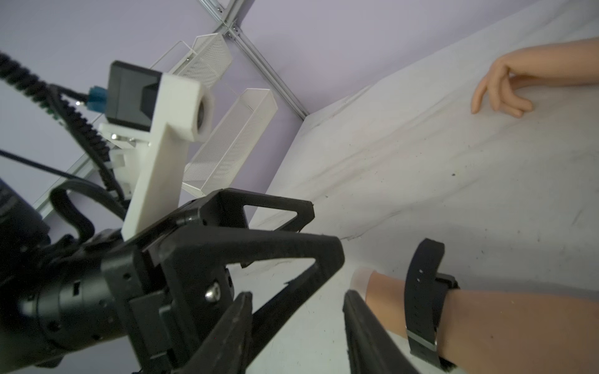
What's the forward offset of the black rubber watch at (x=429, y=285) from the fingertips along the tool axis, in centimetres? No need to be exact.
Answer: 5 cm
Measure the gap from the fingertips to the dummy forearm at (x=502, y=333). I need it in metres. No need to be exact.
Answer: 0.16 m
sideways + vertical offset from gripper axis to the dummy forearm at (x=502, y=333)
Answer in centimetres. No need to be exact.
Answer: Right by 15 cm; down by 7 cm
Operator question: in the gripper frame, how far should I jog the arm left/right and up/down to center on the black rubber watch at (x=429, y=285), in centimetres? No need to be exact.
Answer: Right by 10 cm; down by 5 cm
